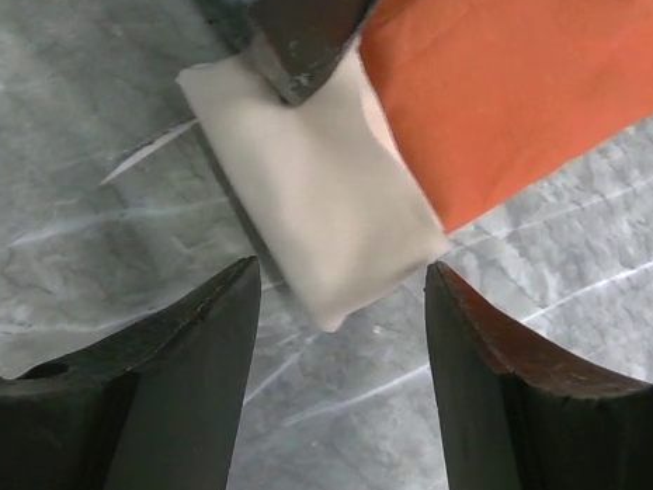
Question: Is the pointing axis of your fingers within 3.7 centimeters of the orange fabric seen at column 555, row 25? Return a boolean.
Answer: false

Question: How much reach is still needed along the approach axis to get level with the orange fabric seen at column 555, row 25?
Answer: 8.3 centimeters

